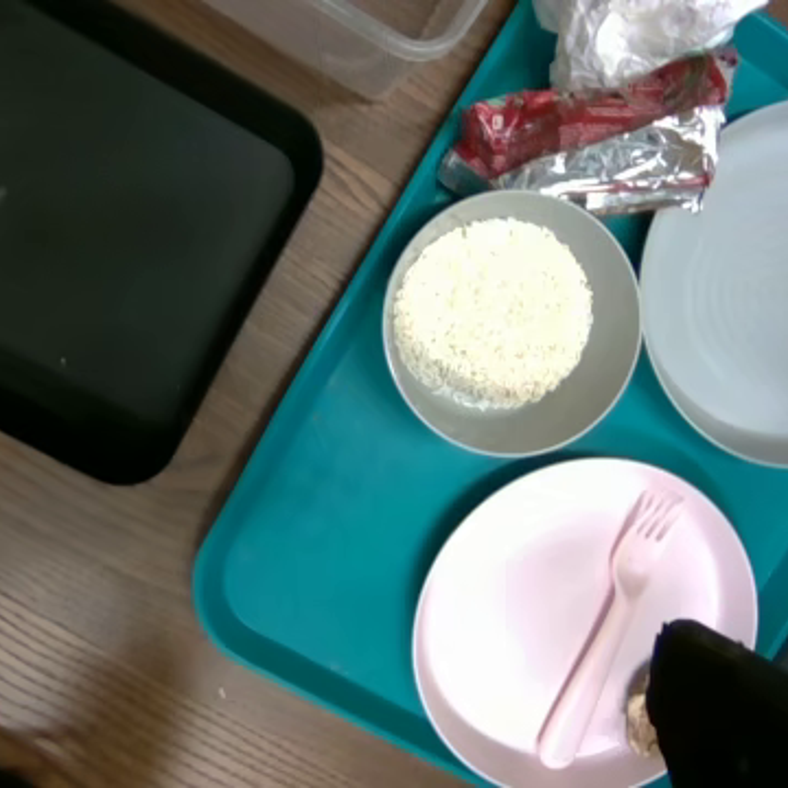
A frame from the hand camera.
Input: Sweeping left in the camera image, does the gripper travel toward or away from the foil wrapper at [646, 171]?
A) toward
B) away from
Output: B
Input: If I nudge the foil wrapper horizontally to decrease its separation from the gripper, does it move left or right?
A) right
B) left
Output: B
